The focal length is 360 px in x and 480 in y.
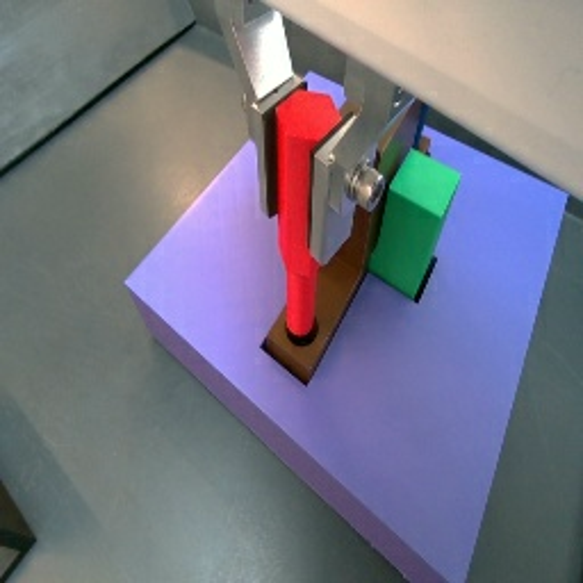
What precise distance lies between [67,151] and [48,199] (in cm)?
5.5

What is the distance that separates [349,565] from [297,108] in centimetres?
19.4

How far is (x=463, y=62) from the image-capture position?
62mm

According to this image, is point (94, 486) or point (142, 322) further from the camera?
point (142, 322)

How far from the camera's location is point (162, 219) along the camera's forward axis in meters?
0.336

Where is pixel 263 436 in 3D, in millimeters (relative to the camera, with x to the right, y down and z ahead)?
(-14, 70, 229)

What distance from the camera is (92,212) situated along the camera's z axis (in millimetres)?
343

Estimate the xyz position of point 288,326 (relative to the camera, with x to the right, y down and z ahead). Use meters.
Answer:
(0.002, 0.015, 0.202)

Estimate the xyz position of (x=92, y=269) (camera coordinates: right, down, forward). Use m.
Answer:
(-0.171, -0.014, 0.313)

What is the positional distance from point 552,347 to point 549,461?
0.070 meters

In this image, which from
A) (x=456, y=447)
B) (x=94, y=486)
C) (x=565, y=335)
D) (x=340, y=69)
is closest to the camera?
(x=456, y=447)

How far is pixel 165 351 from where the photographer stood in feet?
0.904

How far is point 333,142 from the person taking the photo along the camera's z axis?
119 millimetres

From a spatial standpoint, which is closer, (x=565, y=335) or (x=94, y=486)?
(x=94, y=486)

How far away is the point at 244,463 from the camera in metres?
0.238

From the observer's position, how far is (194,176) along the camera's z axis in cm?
36.0

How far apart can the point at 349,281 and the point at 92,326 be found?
20.9 cm

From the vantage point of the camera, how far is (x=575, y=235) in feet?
1.034

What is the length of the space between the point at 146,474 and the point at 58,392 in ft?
0.293

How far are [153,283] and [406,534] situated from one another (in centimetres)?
18.5

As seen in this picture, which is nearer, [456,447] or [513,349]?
[456,447]

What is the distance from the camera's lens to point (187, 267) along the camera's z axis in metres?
0.242

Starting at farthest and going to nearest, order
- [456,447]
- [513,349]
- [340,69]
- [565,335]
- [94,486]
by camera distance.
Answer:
[340,69] > [565,335] > [94,486] > [513,349] > [456,447]
